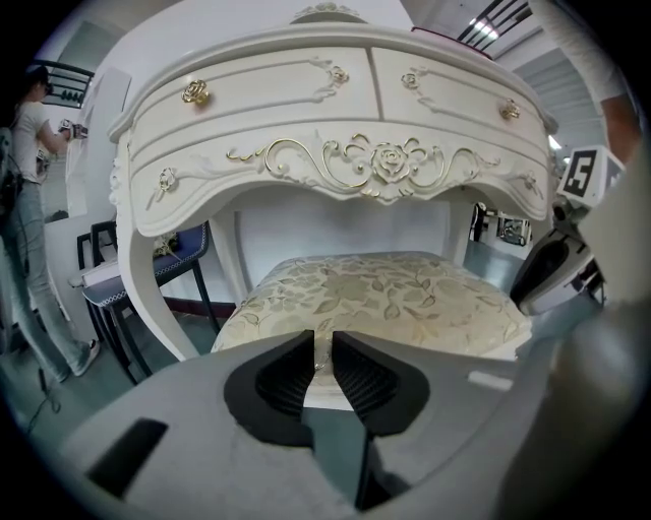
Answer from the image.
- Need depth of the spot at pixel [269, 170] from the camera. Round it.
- 14 centimeters
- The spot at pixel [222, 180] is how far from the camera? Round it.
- 14 centimeters
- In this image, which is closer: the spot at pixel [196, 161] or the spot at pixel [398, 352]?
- The spot at pixel [398, 352]
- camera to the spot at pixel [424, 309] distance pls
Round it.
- 13 centimeters
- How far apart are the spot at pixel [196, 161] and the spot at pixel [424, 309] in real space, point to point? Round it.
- 28 centimeters
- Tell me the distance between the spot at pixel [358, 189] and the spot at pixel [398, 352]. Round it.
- 14 centimeters
